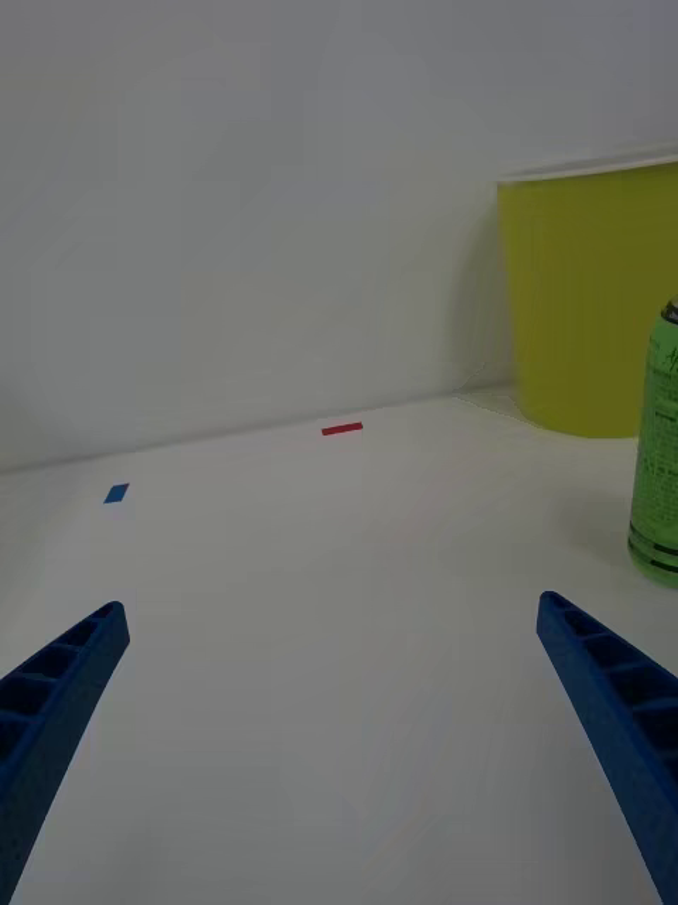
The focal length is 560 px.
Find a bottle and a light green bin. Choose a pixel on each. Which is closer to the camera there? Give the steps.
Bottle: at (654, 450), depth ≈ 31.1 cm
Light green bin: at (595, 313), depth ≈ 45.4 cm
Compare the depths: 31.1 < 45.4
Closer to the camera: bottle
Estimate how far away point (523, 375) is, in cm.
55.2
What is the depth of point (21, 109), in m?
0.491
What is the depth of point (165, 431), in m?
0.648
